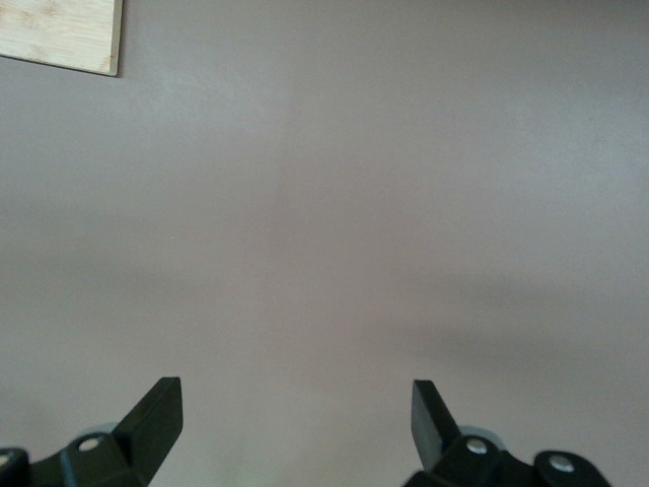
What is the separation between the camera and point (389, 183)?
20.57 inches

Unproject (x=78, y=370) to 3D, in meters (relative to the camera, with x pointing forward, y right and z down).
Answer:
(0.608, -0.388, 0.197)

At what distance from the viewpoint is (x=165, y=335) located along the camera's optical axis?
0.587m

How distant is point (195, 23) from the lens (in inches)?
19.60

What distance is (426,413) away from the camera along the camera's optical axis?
0.414ft

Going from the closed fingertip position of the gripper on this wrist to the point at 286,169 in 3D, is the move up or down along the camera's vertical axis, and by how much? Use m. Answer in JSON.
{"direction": "up", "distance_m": 0.161}

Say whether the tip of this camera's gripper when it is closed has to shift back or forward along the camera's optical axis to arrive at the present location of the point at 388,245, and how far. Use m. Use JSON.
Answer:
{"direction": "forward", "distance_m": 0.375}

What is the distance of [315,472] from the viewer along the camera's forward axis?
617 mm

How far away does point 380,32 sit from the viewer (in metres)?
0.487

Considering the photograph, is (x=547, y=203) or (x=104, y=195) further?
(x=104, y=195)

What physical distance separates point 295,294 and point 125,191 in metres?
0.280

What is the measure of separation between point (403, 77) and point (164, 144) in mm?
328

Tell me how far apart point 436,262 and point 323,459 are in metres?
0.355

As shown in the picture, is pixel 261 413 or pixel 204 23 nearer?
pixel 204 23

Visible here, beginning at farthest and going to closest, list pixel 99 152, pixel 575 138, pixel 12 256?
pixel 12 256 → pixel 99 152 → pixel 575 138

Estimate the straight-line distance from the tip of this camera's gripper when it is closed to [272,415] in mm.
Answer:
488

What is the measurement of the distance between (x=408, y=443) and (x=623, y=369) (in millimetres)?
325

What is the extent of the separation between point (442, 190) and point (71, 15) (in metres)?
0.525

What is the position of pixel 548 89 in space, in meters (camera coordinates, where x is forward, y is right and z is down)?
(0.487, 0.277, -0.195)

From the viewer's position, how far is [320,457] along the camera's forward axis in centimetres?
61.1

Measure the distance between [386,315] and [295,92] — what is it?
0.326 m

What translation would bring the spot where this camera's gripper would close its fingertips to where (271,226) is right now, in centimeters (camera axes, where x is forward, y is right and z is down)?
(38.0, -6.6, -8.5)

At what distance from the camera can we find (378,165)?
51.9 centimetres

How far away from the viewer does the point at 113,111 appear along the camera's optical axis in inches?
20.71

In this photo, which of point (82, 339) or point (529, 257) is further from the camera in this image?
point (82, 339)

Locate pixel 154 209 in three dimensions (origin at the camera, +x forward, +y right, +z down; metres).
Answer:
(0.550, -0.242, -0.050)

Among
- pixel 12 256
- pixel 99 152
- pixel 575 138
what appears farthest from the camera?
pixel 12 256
